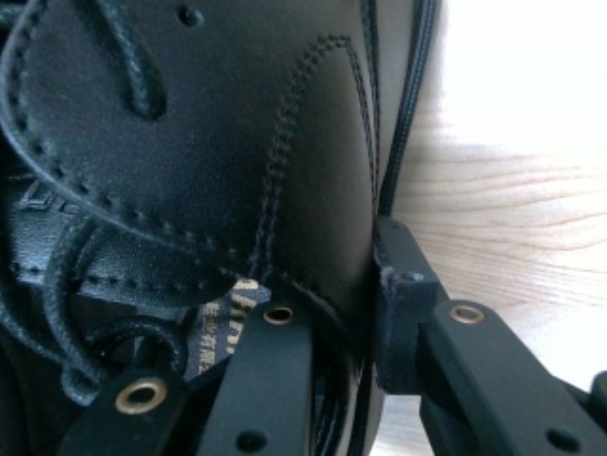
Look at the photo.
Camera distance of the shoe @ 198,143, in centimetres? 7 centimetres
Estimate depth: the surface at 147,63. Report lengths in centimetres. 6 centimetres
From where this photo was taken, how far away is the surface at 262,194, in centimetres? 7 centimetres
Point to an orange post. I can't tell, because I don't see any orange post.
